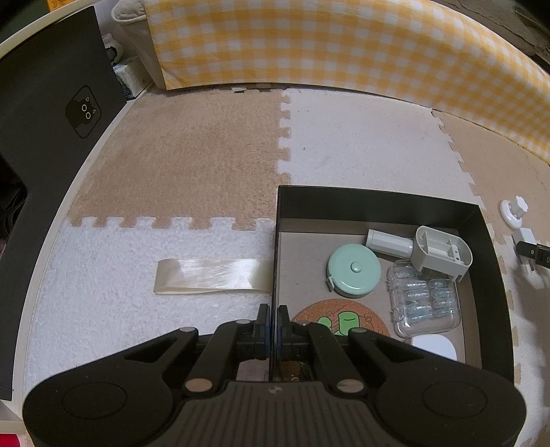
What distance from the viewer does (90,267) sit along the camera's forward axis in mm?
240

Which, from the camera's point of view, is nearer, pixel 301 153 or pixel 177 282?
pixel 177 282

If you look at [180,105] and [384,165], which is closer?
[384,165]

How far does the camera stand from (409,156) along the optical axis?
1.025 ft

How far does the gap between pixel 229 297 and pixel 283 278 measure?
51 mm

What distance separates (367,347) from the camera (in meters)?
0.075

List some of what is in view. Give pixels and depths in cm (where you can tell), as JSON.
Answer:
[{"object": "clear case", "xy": [423, 302]}, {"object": "cork coaster", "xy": [340, 318], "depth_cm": 20.7}, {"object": "mint tape measure", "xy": [354, 269], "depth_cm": 22.0}, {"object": "black board", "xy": [51, 113]}, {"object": "grey holder", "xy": [442, 250], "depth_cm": 21.9}, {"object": "charger", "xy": [526, 237]}]

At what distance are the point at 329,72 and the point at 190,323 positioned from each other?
1.412 feet

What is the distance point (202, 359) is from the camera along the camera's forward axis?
0.232ft

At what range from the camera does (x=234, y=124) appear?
342 mm

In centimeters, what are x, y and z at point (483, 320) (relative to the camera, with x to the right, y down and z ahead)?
(19.6, 6.5, 17.4)

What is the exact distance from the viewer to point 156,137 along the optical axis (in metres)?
0.337

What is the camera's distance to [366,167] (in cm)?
30.0

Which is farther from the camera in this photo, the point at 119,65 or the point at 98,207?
the point at 119,65

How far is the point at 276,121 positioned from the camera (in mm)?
343

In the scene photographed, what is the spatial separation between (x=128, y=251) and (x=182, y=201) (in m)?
0.084

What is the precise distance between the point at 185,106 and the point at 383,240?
0.382 m

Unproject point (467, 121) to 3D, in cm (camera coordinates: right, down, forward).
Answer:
(40.8, -27.2, 37.4)
